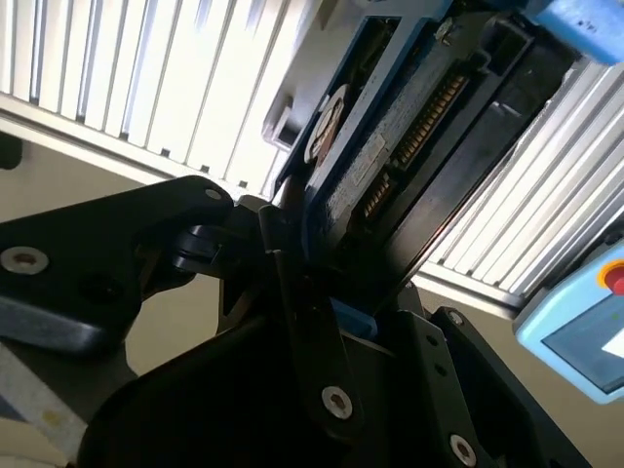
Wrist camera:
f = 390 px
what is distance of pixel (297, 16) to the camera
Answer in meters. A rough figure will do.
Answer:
0.31 m.
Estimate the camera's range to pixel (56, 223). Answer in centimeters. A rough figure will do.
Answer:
8 cm.
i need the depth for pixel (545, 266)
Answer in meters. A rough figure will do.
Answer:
0.44 m.
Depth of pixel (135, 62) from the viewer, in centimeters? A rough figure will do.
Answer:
33 cm.
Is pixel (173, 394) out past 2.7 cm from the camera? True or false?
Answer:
True.
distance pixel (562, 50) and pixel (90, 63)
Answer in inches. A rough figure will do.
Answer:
14 in.
